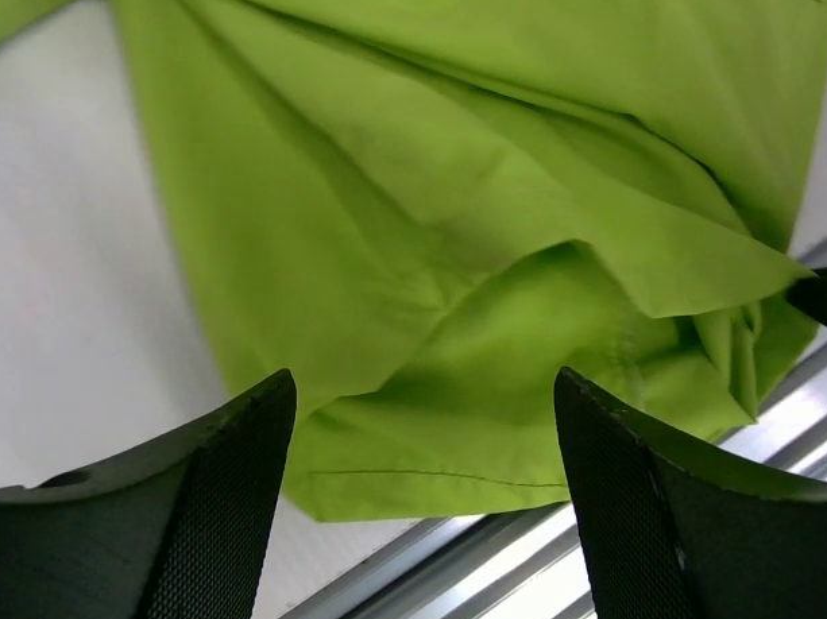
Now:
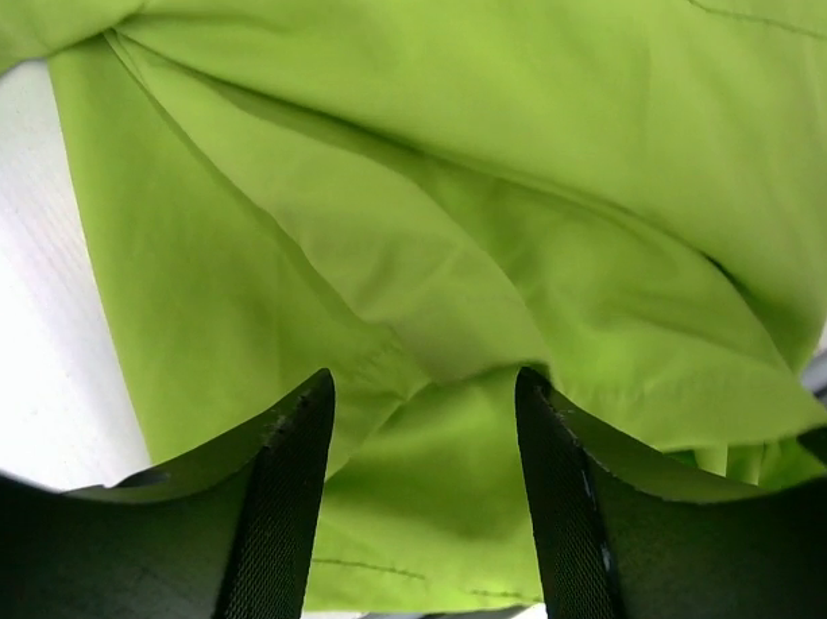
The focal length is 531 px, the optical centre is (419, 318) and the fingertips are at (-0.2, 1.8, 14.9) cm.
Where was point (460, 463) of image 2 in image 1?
[506, 359]
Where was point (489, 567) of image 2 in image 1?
[537, 456]
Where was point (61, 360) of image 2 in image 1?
[125, 283]
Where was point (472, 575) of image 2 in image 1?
[522, 465]
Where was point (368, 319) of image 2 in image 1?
[424, 223]
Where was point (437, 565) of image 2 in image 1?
[487, 461]
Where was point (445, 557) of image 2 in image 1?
[495, 452]
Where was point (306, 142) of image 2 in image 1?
[364, 66]
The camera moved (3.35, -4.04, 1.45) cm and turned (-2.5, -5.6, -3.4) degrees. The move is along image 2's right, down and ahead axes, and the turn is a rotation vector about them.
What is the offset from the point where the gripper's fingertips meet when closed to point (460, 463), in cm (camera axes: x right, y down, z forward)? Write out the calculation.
Match in image 1: (506, 359)
Lens distortion: small
Corrected for the turn = (506, 359) rotated by (2.5, 5.6, 3.4) degrees = (558, 343)
Shift in y = 343 - 463 = -120 px
Pixels from centre = 343 - 318 = 25 px
Depth = (focal length * move down - pixels from centre * move ahead) / shift = (531 * (-4.04) - 25 * 1.45) / (-120) = (-2145.24 - 36.25) / (-120) = -2181.49 / (-120) = 18.2 cm
Right of the camera = (x - centre x) * depth / focal length = (460 - 419) * 18.2 / 531 = 1.4 cm
Down from the camera = (y - centre y) * depth / focal length = (463 - 318) * 18.2 / 531 = 5.0 cm
Offset = (right, down, depth) - fingertips = (1.4, 5.0, 18.2) - (-0.2, 1.8, 14.9) = (1.6, 3.2, 3.3) cm
Between the fingers? no
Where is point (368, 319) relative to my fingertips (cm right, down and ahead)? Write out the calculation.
Match in image 1: (424, 223)
Lens distortion: small
Corrected for the turn = (424, 223) rotated by (2.5, 5.6, 3.4) degrees = (483, 200)
Shift in y = 200 - 319 = -119 px
Pixels from centre = 200 - 318 = -118 px
Depth = (focal length * move down - pixels from centre * move ahead) / shift = (531 * (-4.04) - (-118) * 1.45) / (-119) = (-2145.24 - (-171.1)) / (-119) = -1974.14 / (-119) = 16.6 cm
Right of the camera = (x - centre x) * depth / focal length = (368 - 419) * 16.6 / 531 = -1.6 cm
Down from the camera = (y - centre y) * depth / focal length = (319 - 318) * 16.6 / 531 = 0.0 cm
Offset = (right, down, depth) - fingertips = (-1.6, 0.0, 16.6) - (-0.2, 1.8, 14.9) = (-1.4, -1.8, 1.7) cm
Between the fingers? no
